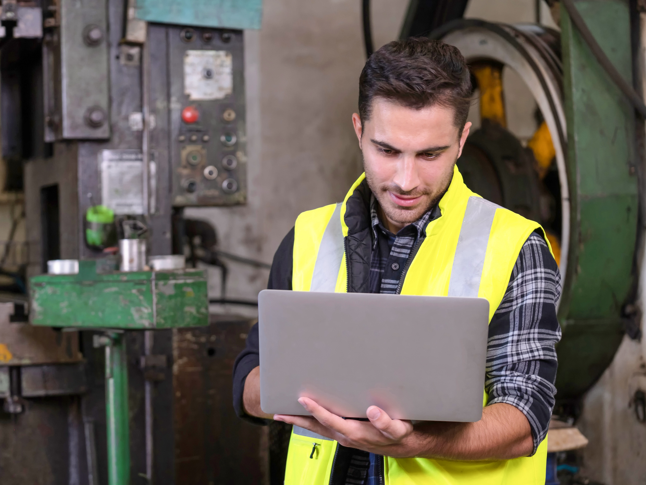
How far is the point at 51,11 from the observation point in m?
2.20

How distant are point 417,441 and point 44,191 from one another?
2063 mm

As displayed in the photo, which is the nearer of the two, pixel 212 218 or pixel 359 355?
pixel 359 355

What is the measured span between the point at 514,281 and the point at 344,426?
1.14ft

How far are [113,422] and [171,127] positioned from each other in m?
0.88

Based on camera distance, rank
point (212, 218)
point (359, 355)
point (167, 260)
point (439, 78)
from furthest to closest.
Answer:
point (212, 218) → point (167, 260) → point (439, 78) → point (359, 355)

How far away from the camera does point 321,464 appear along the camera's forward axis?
3.83 feet

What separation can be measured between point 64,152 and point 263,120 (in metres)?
1.93

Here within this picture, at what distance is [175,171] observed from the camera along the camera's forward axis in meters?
2.26

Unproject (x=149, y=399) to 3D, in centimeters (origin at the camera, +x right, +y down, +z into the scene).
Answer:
(-51, 46, 224)

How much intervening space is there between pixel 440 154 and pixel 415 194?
72 mm

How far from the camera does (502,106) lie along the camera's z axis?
3.00 metres

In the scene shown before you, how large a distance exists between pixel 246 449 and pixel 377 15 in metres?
2.79

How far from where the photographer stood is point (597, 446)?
2.37m

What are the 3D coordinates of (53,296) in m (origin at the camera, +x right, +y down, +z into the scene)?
(-0.67, 0.13, 1.88)

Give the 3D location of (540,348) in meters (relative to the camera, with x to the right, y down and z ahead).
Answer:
(0.31, 0.15, 1.09)

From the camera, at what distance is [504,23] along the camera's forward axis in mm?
2635

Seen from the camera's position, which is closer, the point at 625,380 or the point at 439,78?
the point at 439,78

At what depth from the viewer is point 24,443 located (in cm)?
231

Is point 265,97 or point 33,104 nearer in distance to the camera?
point 33,104

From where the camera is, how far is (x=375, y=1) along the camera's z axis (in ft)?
14.3

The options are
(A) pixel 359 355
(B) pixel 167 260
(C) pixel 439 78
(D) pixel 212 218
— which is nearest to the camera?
(A) pixel 359 355

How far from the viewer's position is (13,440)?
228cm
